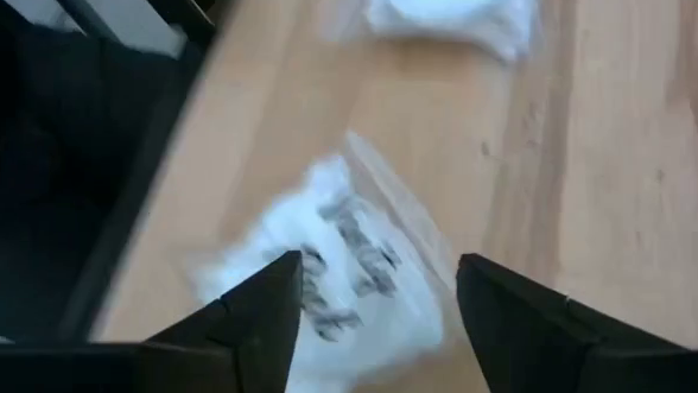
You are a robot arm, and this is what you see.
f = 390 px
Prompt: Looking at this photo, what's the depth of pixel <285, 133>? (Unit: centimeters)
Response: Close to 18.7 centimeters.

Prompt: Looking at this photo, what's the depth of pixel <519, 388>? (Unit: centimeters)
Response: Close to 7.5 centimeters.

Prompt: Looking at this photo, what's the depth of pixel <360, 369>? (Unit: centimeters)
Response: Close to 13.9 centimeters.

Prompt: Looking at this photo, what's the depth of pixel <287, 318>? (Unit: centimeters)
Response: Close to 8.6 centimeters.

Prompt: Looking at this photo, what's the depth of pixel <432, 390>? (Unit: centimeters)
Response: Close to 13.5 centimeters.

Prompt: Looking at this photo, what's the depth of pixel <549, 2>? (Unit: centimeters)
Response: Close to 18.0 centimeters.

